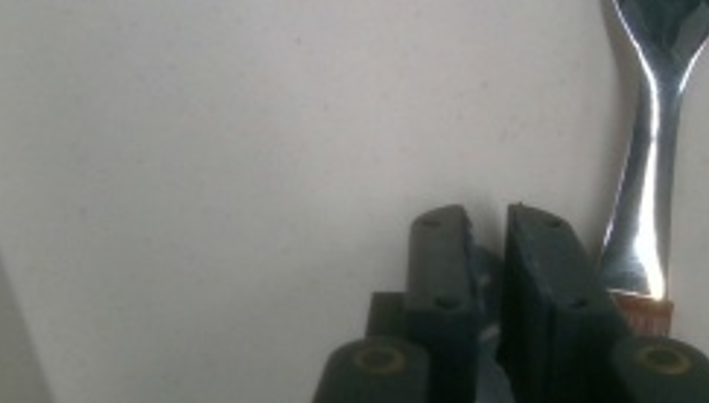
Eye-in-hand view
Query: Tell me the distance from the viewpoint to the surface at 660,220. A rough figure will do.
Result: 11 cm
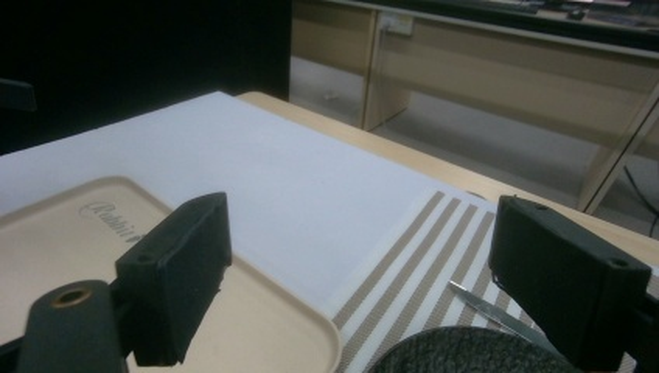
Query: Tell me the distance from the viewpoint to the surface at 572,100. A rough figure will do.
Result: 132 cm
